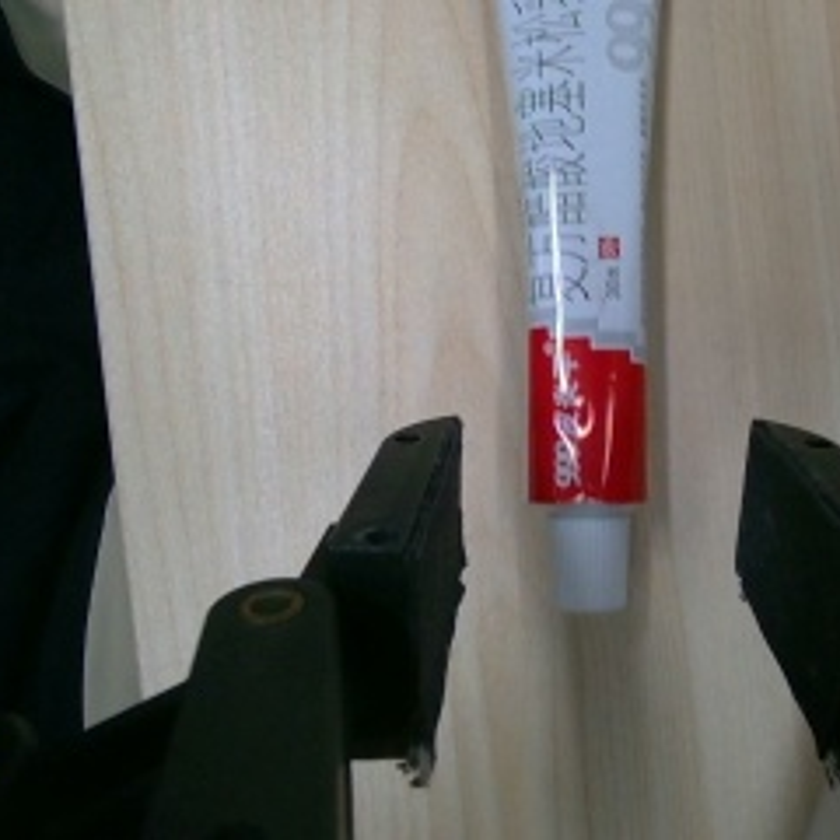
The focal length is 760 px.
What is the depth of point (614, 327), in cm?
12.8
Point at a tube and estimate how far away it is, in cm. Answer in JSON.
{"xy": [575, 43], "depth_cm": 13.3}
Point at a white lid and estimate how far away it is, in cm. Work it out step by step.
Position in the image: (593, 533)
Opposite edges: (589, 512), (589, 610)
Apparent size = 610 − 512 = 98 px
True size ≈ 1.7 cm
Distance from the camera = focal length × true size ÷ apparent size = 760 × 1.7 ÷ 98 = 13.2 cm
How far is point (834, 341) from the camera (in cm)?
14.4
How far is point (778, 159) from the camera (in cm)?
14.5
